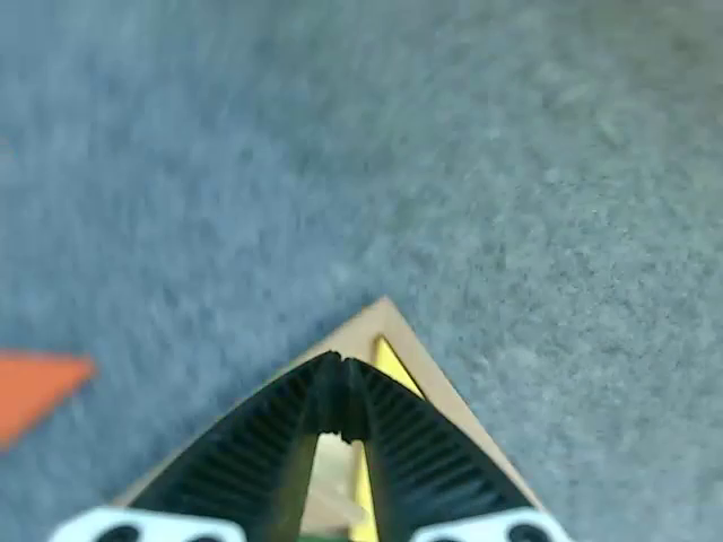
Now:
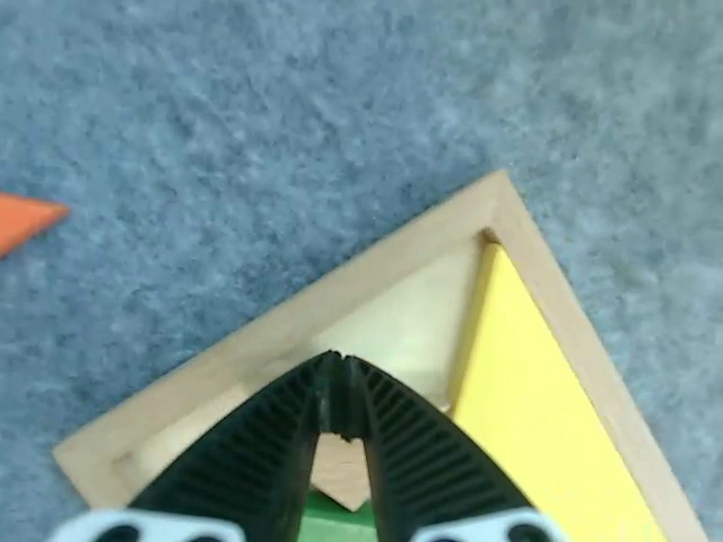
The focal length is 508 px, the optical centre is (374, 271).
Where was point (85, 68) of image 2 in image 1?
[108, 274]
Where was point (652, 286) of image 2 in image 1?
[490, 367]
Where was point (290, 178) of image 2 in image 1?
[243, 326]
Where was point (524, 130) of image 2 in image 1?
[391, 276]
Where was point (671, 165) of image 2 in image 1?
[488, 287]
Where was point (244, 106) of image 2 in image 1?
[210, 285]
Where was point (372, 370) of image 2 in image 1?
on the gripper
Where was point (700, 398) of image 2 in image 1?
[542, 440]
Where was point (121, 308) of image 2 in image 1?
[134, 427]
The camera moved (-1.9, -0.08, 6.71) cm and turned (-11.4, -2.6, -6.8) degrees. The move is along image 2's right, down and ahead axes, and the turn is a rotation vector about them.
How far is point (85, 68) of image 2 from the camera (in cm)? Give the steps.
Match in image 1: (108, 274)
Lens distortion: small
With the camera's turn undone = (108, 274) rotated by (11.4, 2.6, 6.8) degrees = (138, 142)
Parallax in y = 142 - 68 = 74 px
Pixels from centre = 142 - 271 = -129 px
Depth = (focal length * move down - pixels from centre * move ahead) / parallax = (508 * (-0.08) - (-129) * 6.71) / 74 = (-40.64 - (-865.59)) / 74 = 824.95 / 74 = 11.1 cm
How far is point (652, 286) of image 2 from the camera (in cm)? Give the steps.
Match in image 1: (490, 367)
Lens distortion: small
With the camera's turn undone = (490, 367) rotated by (11.4, 2.6, 6.8) degrees = (506, 280)
Parallax in x = 506 - 652 = -146 px
Pixels from centre = 506 - 374 = 132 px
Depth = (focal length * move right - pixels from centre * move ahead) / parallax = (508 * (-1.9) - 132 * 6.71) / (-146) = (-965.2 - 885.72) / (-146) = -1850.92 / (-146) = 12.7 cm
